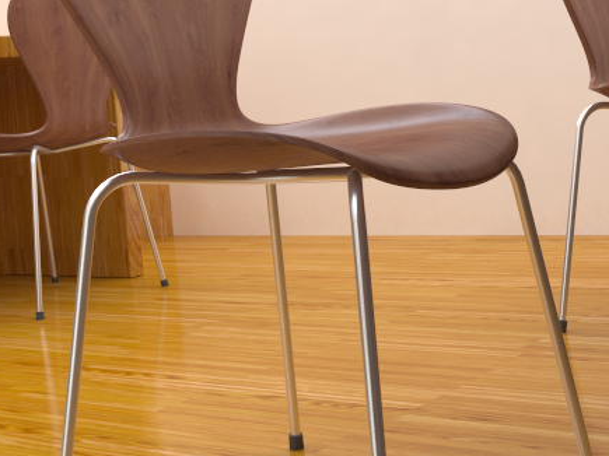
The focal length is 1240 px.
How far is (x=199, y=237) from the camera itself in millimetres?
3849

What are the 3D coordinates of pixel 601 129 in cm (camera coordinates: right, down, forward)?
(73, -25, 315)

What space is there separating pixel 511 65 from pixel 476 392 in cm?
169

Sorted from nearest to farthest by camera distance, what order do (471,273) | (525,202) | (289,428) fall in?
(525,202) < (289,428) < (471,273)

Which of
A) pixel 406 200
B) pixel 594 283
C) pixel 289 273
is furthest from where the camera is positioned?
pixel 406 200

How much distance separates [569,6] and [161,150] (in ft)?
3.84

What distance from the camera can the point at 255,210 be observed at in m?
3.76

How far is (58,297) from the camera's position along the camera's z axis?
2.83m

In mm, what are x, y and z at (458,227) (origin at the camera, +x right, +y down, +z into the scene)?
(408, -4, 3402)

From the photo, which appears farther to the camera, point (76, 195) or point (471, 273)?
point (76, 195)

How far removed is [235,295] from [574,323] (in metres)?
0.80

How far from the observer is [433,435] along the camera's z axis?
1526 millimetres

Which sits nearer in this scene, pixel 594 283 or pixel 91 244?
pixel 91 244

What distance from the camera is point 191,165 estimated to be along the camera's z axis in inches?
42.3

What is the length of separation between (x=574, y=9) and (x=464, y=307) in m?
0.60

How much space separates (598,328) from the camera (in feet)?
6.83

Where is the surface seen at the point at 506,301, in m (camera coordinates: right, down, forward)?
(0.37, 0.14, 2.38)

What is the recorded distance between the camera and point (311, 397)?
5.73 feet

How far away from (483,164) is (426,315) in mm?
1181

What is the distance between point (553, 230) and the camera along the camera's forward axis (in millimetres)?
3256

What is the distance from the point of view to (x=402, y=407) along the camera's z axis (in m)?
1.66

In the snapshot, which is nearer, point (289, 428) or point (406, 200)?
point (289, 428)

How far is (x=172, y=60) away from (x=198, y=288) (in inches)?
62.1
